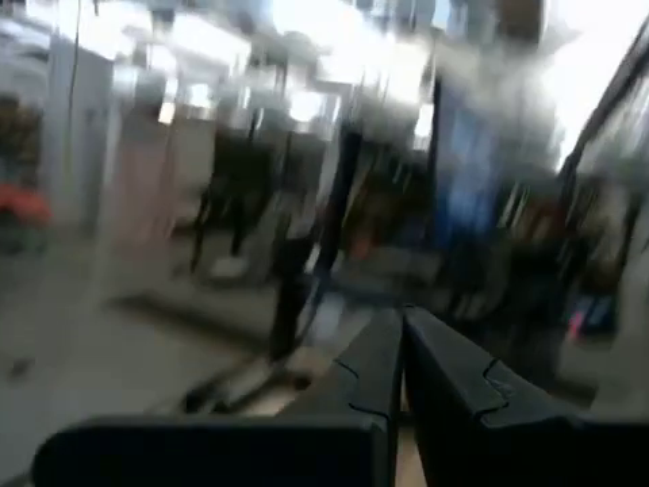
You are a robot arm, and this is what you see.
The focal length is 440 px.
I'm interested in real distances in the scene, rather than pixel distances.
distance from the point at (321, 73) to the point at (57, 284) ... 2.88 m.
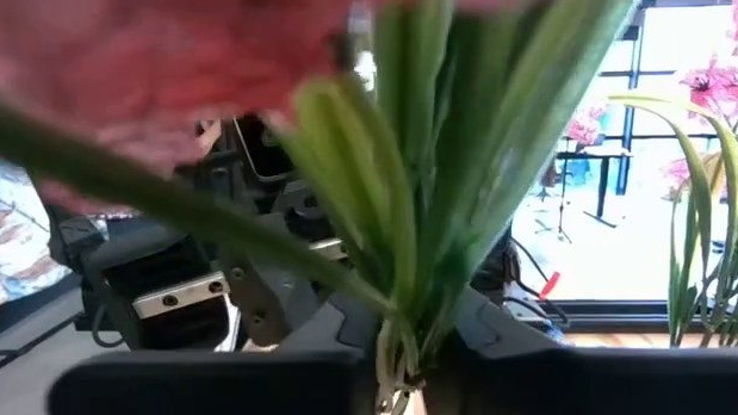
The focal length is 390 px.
distance from the point at (17, 384) to the point at (451, 59) ... 2.28 m.
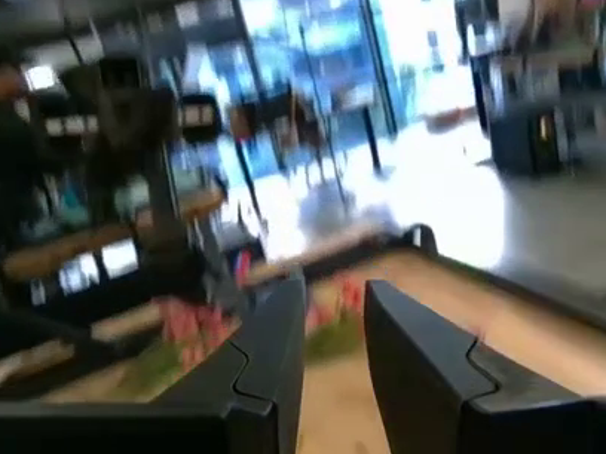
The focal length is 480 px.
distance from the point at (288, 42) to the point at (550, 68) ... 1.95 m.
